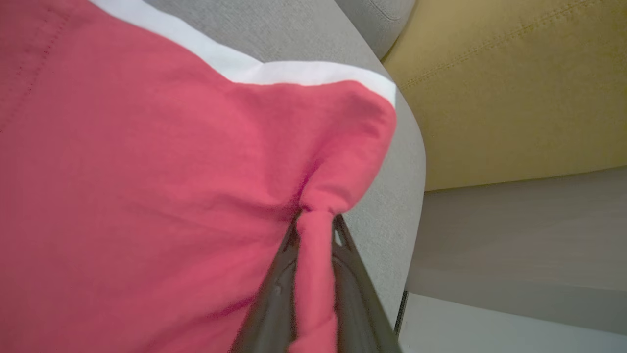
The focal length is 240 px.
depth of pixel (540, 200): 416 mm
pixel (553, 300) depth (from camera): 411 mm
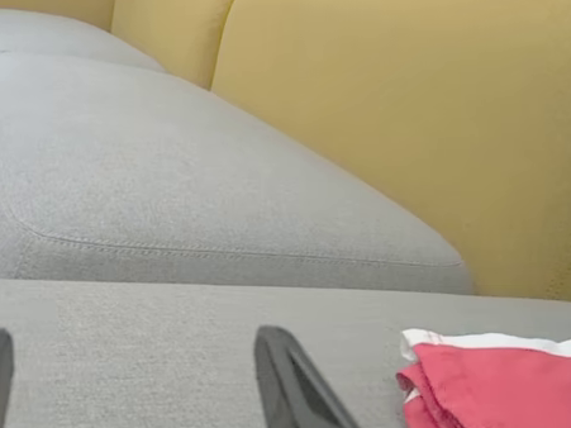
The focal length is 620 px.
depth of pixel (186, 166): 731 mm
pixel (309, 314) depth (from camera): 415 mm
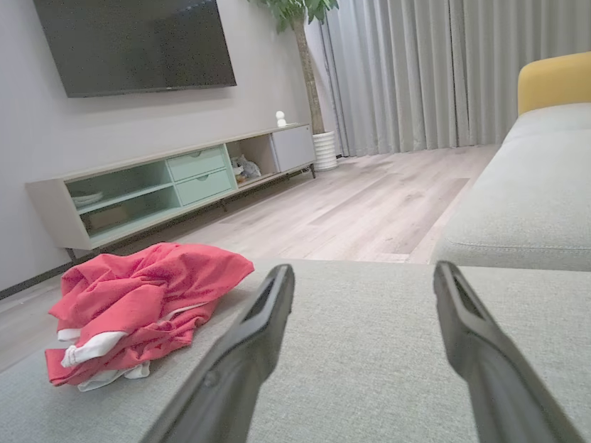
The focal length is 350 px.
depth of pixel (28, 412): 361 mm
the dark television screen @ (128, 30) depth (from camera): 2282 mm
